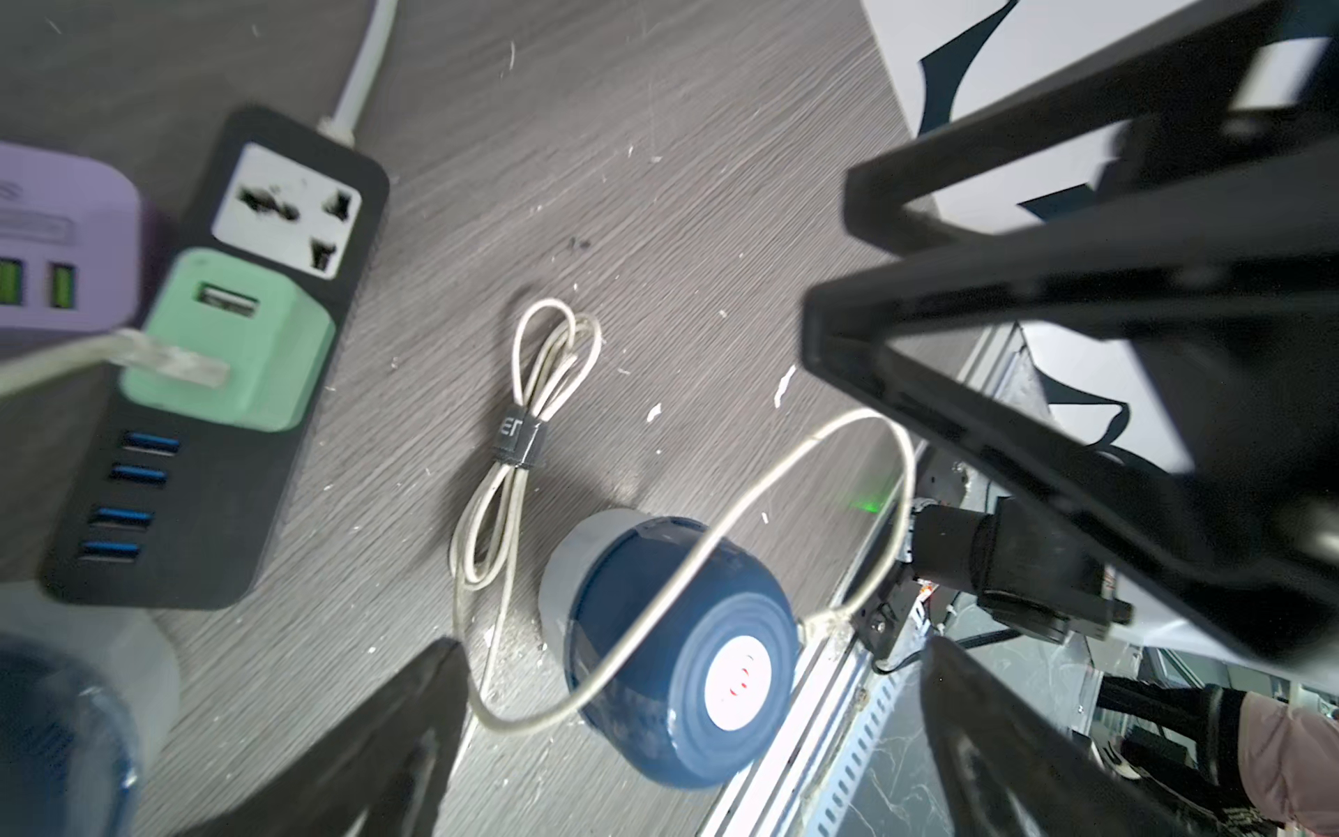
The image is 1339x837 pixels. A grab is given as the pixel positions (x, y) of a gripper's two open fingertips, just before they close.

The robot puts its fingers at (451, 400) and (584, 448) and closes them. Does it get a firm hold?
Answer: Yes

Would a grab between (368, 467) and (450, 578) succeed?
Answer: No

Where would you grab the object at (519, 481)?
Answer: [[467, 442], [555, 462]]

